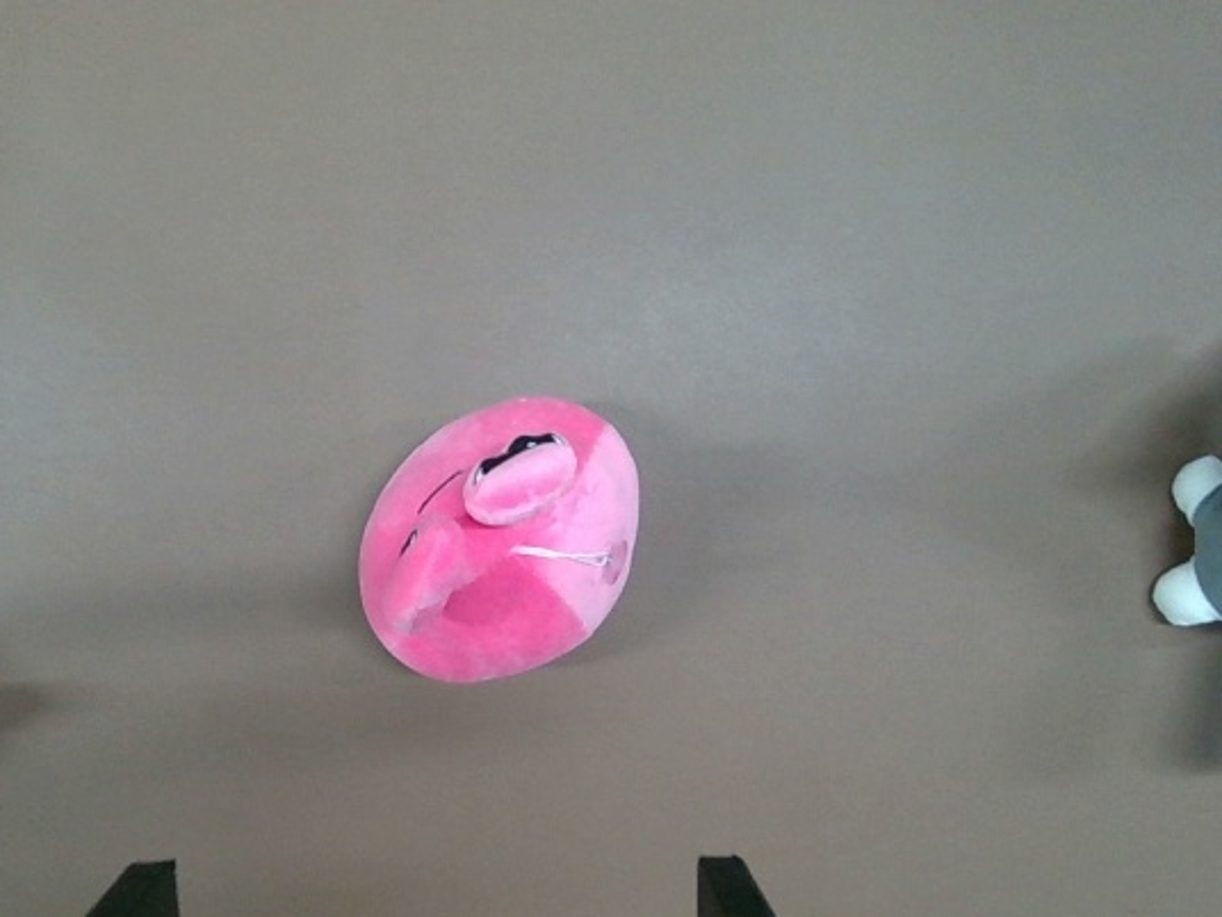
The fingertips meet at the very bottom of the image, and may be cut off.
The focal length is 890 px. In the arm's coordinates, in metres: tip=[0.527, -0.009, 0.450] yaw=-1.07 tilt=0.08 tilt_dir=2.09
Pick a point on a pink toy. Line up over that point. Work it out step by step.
Pink toy: at (500, 534)
Spot straight below the gripper: (522, 591)
Gap right in the picture ≈ -0.009 m
Gap up in the picture ≈ 0.033 m
Picture right, in the arm's axes = (cos(yaw), sin(yaw)) = (cos(-1.07), sin(-1.07)) = (0.480, -0.877)
Picture up, in the arm's axes = (-sin(yaw), cos(yaw)) = (0.877, 0.480)
Move = gap right × picture right + gap up × picture up = -0.009 × (0.480, -0.877) + 0.033 × (0.877, 0.480) = (0.025, 0.024) m
New position = tip + move = (0.527, -0.009) + (0.025, 0.024) = (0.552, 0.015) m
Length of the move = √(0.025² + 0.024²) = 0.035 m
Lined up already (within 0.02 m)? 0.035 ≥ 0.02, so no
